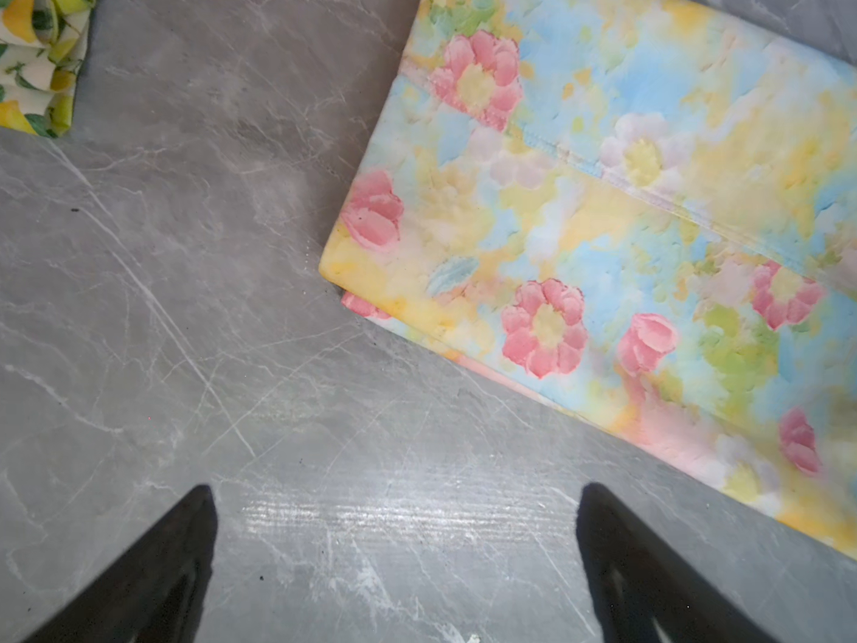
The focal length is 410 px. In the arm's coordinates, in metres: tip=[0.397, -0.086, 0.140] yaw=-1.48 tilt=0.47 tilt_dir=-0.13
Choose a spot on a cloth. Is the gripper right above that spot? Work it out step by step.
Cloth: pixel (668, 219)
Going straight down, the gripper lands at: (376, 375)
Offset right in the image: about 0.151 m
Offset up in the image: about 0.077 m
Image right, in the arm's axes = (cos(yaw), sin(yaw)) = (cos(-1.48), sin(-1.48)) = (0.091, -0.996)
Image up, in the arm's axes = (-sin(yaw), cos(yaw)) = (0.996, 0.091)
Move = offset right * image right + offset up * image up = 0.151 * (0.091, -0.996) + 0.077 * (0.996, 0.091) = (0.090, -0.143) m
New position = tip + move = (0.397, -0.086) + (0.090, -0.143) = (0.487, -0.229) m
Distance to move = sqrt(0.090^2 + (-0.143)^2) = 0.169 m
Lined up (within 0.02 m)? 0.169 >= 0.02, so no
